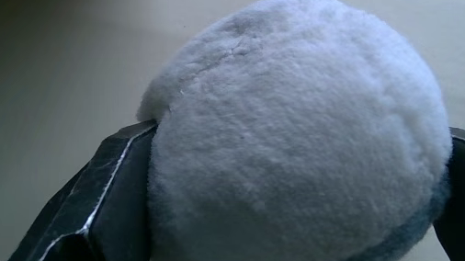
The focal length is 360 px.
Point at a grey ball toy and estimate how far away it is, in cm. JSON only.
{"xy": [291, 147], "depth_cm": 6.5}
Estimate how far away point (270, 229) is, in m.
0.06
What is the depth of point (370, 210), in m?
0.07
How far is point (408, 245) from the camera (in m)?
0.07
